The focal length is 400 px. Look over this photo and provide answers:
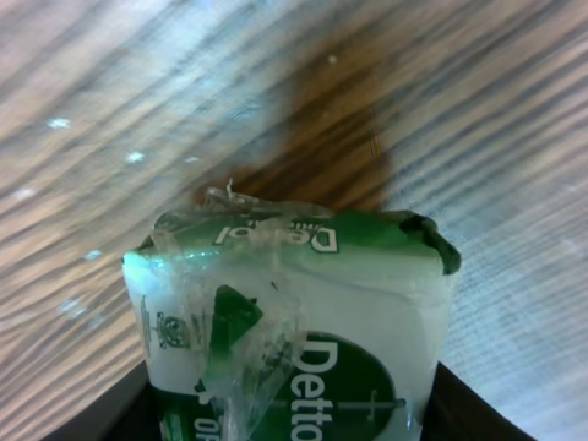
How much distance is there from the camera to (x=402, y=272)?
6.2 centimetres

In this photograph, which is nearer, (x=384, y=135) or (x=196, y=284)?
(x=196, y=284)

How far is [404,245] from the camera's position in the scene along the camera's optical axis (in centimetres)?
6.6

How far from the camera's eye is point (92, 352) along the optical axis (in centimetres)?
11.9

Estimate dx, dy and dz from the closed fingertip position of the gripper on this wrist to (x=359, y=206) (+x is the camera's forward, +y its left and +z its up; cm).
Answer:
(0.1, -1.7, 3.8)

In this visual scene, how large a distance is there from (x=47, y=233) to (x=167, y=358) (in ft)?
0.196

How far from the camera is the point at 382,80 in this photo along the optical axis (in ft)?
0.277

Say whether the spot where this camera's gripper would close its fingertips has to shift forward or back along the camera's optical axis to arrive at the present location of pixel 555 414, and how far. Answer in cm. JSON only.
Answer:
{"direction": "forward", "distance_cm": 2.7}

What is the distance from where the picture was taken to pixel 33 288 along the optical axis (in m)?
0.111

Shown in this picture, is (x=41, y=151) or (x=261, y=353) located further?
(x=41, y=151)

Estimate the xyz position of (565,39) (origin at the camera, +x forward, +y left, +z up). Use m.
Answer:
(0.080, -0.054, 0.036)

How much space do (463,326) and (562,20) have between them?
7.6 centimetres

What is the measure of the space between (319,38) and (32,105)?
67 mm

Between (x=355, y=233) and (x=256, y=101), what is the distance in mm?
39

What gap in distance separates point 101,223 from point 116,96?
0.033 metres

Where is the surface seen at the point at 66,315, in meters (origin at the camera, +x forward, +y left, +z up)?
(0.114, 0.066, -0.028)

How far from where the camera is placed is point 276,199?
0.097m

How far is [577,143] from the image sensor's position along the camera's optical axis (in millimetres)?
88

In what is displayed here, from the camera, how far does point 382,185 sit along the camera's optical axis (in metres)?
0.094

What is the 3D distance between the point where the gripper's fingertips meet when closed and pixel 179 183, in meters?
0.051

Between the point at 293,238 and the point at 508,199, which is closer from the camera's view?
the point at 293,238

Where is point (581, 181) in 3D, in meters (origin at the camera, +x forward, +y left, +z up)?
(0.092, -0.066, 0.009)

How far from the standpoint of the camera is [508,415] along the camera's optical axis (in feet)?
0.403

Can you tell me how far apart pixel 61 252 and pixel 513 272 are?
0.390 feet

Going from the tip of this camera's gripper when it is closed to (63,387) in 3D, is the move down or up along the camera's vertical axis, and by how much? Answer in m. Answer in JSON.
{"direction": "down", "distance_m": 0.019}
